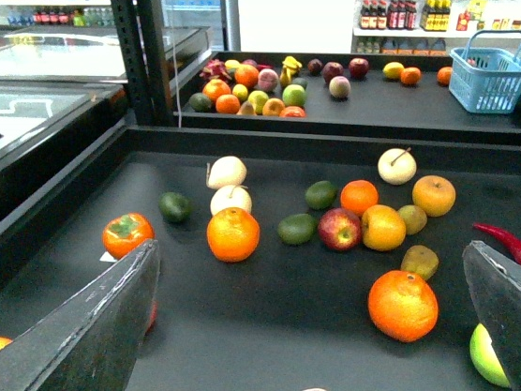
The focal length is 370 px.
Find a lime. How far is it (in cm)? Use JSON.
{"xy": [320, 194], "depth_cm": 81.6}
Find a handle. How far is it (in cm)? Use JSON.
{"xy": [464, 53], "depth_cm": 142.8}
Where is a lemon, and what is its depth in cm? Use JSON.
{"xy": [394, 69], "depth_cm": 159.2}
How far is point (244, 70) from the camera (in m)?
1.485
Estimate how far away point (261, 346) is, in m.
0.545
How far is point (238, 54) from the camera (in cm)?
173.8
